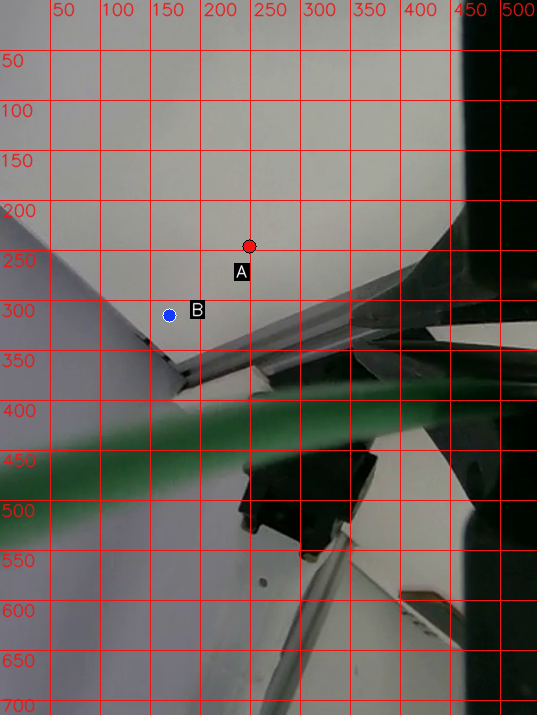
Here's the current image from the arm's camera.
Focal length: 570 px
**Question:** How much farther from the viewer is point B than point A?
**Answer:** Approximately 14.0 centimeters.

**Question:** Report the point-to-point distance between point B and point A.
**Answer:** Estimated: 16.9 centimeters.

